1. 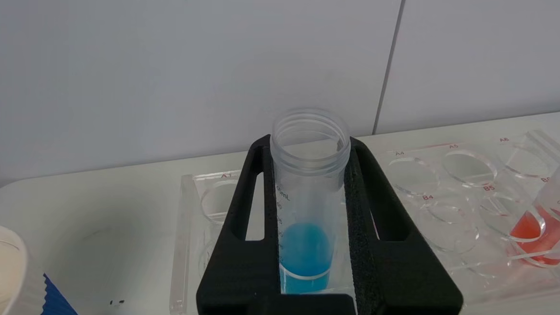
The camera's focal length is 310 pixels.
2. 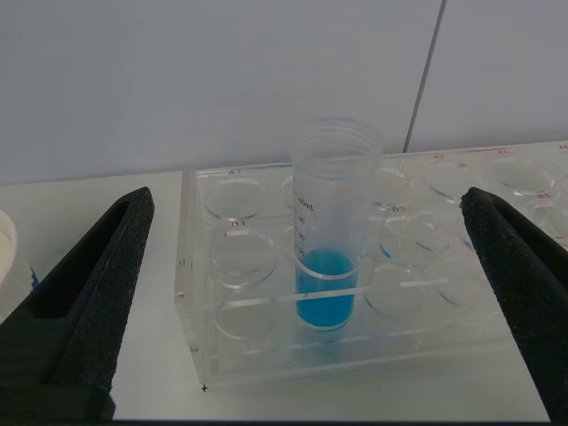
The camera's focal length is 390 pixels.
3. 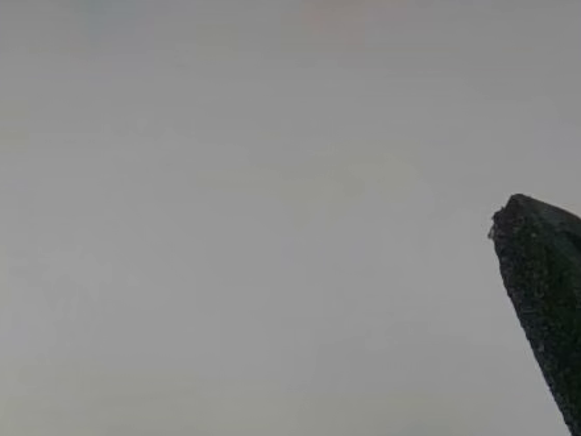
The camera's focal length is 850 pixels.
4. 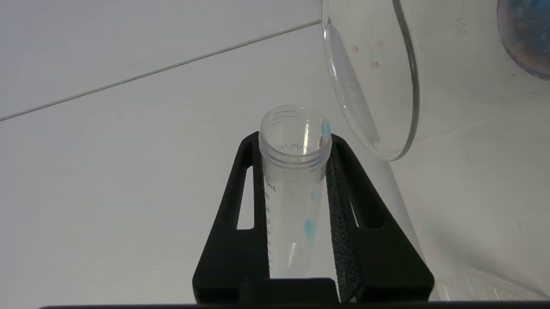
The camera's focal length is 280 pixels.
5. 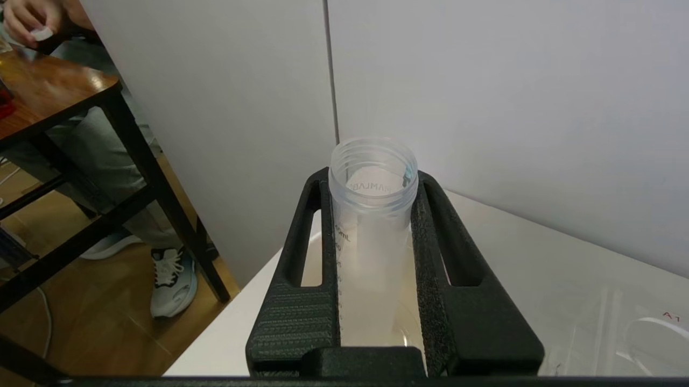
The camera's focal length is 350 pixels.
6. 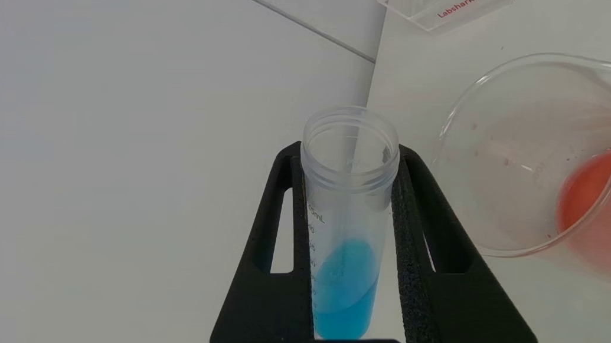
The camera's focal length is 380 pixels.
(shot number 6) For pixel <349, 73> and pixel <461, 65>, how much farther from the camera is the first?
0.122 meters
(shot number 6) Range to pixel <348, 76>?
0.452 meters
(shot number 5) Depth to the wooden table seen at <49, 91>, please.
0.566 meters
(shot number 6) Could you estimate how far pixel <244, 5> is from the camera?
0.392 meters
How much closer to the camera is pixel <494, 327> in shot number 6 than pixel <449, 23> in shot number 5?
0.174 meters
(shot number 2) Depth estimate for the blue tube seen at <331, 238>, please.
0.149 meters
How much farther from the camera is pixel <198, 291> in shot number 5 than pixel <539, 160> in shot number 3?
0.807 meters
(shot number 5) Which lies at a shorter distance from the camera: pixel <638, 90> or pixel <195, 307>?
pixel <638, 90>
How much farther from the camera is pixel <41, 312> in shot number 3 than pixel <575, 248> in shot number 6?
0.084 meters
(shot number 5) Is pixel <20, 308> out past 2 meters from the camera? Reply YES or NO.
NO
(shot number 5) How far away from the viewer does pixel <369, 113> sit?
0.332 meters
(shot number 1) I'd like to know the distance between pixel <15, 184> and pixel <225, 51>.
0.240 meters
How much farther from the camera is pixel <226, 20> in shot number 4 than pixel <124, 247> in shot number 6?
0.087 meters
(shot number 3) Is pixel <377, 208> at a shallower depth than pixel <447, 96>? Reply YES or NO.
YES
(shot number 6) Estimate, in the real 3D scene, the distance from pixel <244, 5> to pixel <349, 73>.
0.142 meters
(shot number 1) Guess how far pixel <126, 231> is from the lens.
0.263 meters
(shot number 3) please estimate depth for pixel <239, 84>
0.426 meters
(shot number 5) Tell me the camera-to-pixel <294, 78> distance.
0.366 meters
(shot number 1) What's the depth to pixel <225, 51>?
0.248 meters
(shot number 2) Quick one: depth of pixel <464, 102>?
0.328 meters
